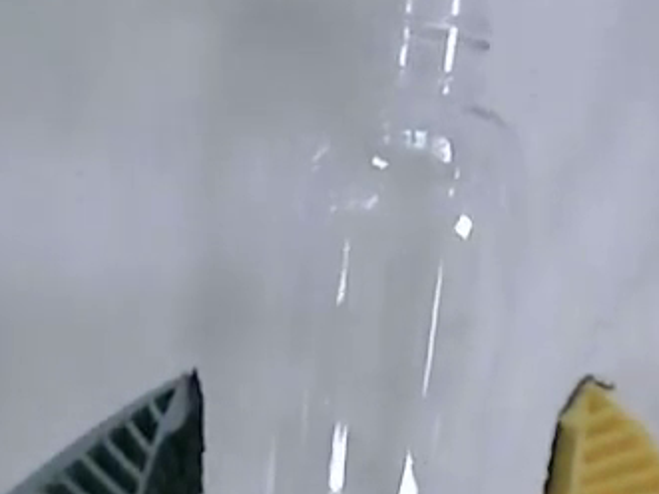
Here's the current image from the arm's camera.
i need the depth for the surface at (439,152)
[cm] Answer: 16.6 cm
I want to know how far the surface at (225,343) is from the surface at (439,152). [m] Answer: 0.054 m
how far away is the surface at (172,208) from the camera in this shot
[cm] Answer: 16.5 cm
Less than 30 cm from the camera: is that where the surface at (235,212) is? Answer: yes
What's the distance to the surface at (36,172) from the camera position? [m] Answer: 0.162 m
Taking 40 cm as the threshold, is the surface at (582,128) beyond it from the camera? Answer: no
